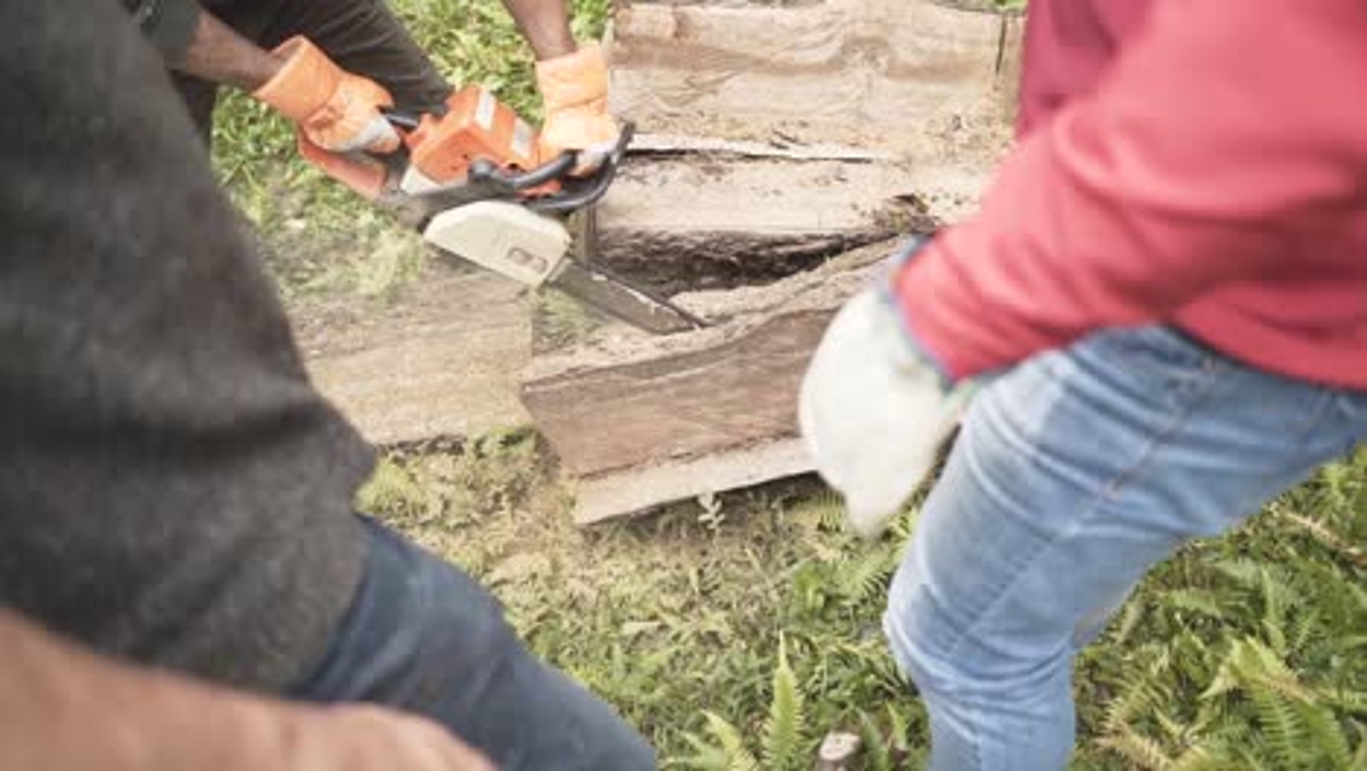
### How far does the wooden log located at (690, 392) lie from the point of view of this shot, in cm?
Roughly 306.9 cm.

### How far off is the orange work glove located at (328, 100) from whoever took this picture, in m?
Roughly 2.989 m.

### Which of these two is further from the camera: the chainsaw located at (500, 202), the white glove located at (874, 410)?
The chainsaw.

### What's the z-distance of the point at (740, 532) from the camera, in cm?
Roughly 316.8 cm.

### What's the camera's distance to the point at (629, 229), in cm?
Roughly 320.4 cm.

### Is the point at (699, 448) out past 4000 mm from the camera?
No.

